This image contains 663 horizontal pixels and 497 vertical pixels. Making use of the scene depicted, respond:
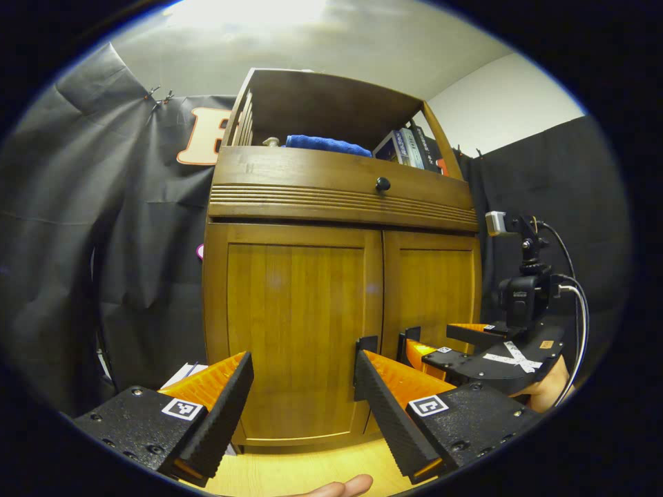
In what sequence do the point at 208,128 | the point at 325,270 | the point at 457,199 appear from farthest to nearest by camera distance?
the point at 208,128
the point at 457,199
the point at 325,270

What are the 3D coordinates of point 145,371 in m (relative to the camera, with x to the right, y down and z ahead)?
(-0.562, 0.441, 0.394)

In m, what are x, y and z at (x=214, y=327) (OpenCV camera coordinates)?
(-0.158, 0.124, 0.254)

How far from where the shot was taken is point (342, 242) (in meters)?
0.333

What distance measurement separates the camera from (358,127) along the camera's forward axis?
2.256 ft

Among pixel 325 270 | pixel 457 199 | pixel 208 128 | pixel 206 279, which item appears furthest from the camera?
pixel 208 128

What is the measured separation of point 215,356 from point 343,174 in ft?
1.247

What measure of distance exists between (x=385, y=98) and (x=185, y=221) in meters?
0.787

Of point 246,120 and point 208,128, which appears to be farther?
point 208,128

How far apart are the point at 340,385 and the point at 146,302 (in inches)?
23.42

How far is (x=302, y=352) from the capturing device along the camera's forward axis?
292mm

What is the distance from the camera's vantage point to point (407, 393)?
8.6 centimetres

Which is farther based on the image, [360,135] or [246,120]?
[360,135]

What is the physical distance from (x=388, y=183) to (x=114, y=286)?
0.722 m

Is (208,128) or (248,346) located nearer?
(248,346)

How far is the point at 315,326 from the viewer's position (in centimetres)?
30.4

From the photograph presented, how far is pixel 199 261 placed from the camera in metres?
0.589

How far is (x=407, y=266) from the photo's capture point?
1.194 ft

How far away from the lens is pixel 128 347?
36.5 centimetres

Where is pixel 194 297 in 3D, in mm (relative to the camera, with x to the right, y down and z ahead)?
(-415, 170, 565)

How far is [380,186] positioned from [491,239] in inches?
42.06

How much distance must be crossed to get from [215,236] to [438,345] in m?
0.453

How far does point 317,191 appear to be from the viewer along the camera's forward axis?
331 millimetres
